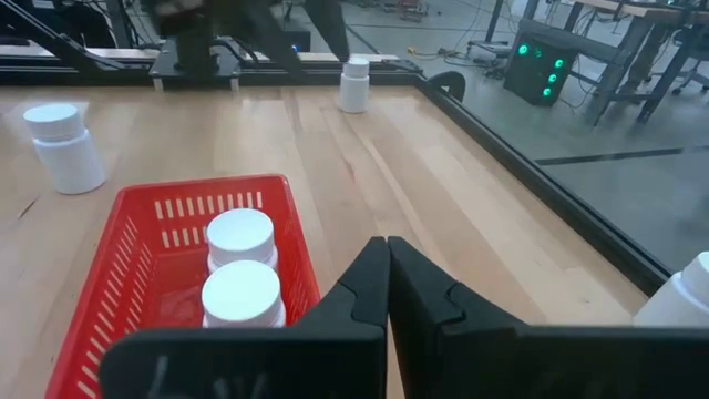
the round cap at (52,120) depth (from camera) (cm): 27.9
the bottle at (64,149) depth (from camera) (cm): 29.3
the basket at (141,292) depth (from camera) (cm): 23.2
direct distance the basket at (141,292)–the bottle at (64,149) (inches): 6.1
